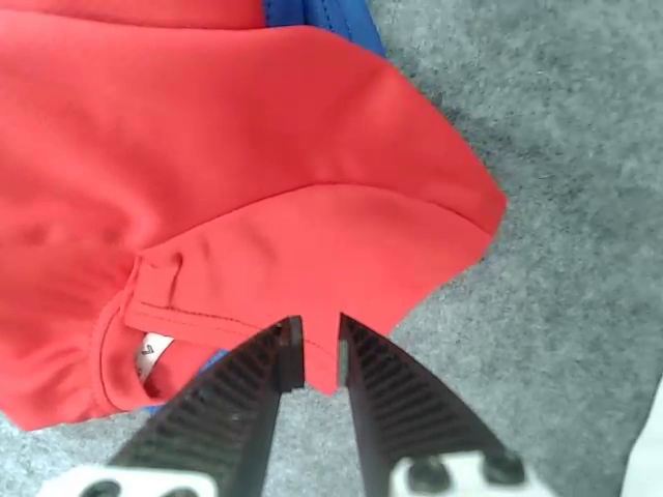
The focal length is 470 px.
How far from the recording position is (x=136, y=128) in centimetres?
10.9

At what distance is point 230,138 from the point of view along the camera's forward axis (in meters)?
0.124

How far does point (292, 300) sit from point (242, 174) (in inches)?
2.50

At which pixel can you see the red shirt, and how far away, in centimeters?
(259,135), 13.0 centimeters

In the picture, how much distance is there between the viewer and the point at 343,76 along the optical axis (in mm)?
139

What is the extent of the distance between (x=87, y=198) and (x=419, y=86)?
0.120 meters

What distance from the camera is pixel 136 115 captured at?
0.108 metres

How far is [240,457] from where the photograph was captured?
79mm

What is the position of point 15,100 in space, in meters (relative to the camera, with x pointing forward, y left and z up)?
(0.096, 0.065, 0.031)

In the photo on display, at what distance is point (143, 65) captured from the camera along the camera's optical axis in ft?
0.340

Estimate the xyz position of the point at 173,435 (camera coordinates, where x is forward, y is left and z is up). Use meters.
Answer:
(0.086, 0.029, -0.034)

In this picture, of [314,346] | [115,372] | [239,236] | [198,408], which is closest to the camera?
[198,408]

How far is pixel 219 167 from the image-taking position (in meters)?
0.127

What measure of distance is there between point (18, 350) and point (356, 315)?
0.120m

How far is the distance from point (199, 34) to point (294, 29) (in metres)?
0.026

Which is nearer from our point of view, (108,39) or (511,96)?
(108,39)

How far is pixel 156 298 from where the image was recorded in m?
0.147

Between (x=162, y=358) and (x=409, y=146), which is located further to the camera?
(x=162, y=358)
